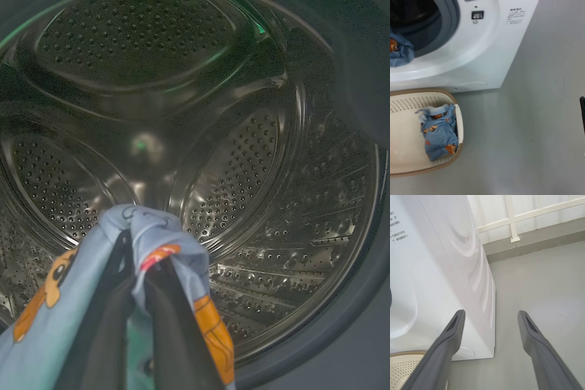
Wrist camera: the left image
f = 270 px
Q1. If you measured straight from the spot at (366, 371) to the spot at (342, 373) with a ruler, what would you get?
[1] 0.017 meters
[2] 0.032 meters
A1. [1] 0.017 meters

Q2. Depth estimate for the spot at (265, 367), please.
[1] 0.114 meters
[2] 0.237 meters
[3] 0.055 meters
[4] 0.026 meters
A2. [2] 0.237 meters

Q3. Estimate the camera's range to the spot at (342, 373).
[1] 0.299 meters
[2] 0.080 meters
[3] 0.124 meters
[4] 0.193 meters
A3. [4] 0.193 meters

